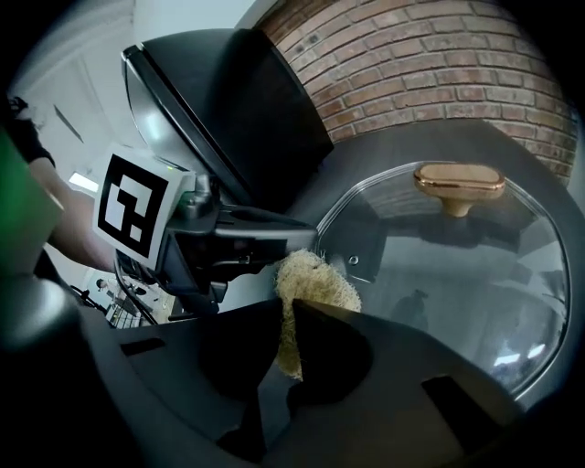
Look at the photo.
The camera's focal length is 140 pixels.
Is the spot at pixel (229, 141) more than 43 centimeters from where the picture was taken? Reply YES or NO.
NO
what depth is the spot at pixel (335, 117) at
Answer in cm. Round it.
48 centimeters
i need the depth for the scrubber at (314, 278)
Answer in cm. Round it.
11 centimeters
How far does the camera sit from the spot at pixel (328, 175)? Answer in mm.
335 millimeters
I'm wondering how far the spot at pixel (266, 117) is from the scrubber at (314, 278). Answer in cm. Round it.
32 centimeters
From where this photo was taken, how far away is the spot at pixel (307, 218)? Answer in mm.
247 millimeters
